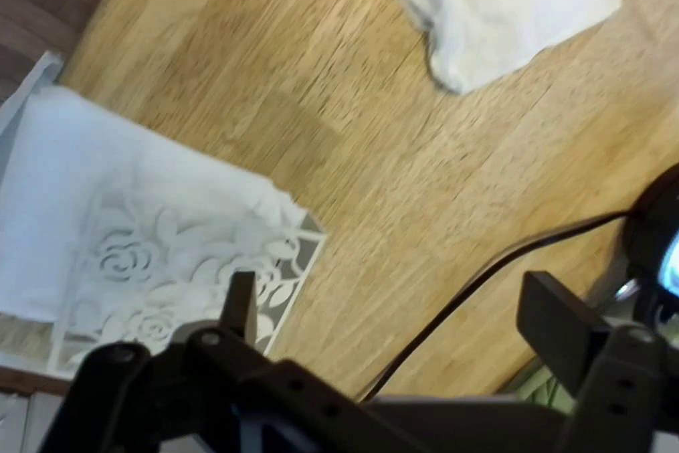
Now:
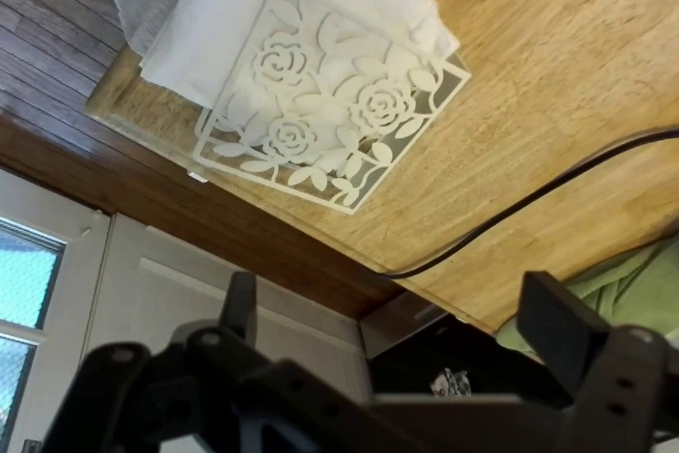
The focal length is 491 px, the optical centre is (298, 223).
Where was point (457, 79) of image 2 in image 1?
[314, 243]
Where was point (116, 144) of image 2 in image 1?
hidden
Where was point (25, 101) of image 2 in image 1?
out of view
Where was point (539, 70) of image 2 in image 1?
[397, 212]
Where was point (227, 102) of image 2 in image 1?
[72, 311]
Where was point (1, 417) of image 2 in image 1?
out of view
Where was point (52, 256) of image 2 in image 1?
out of view
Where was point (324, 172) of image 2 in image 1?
hidden
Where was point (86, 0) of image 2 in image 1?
out of view
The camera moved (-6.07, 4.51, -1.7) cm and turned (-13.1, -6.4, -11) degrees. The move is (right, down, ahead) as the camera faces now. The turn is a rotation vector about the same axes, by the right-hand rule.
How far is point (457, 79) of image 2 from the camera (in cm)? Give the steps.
Match in image 1: (314, 243)
Lens distortion: small
With the camera's turn undone = (314, 243) rotated by (13.1, 6.4, 11) degrees = (377, 138)
Disparity in x = 377 - 457 = -80 px
Pixels from centre = 377 - 298 = 79 px
Depth = (focal length × move right - pixels from centre × move ahead) / disparity = (491 × (-6.07) - 79 × (-1.7)) / (-80) = (-2980.37 - (-134.3)) / (-80) = -2846.07 / (-80) = 35.6 cm
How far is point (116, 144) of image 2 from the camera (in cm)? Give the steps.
Match in image 1: hidden, so can't triangulate
Estimated depth ≈ 145.6 cm
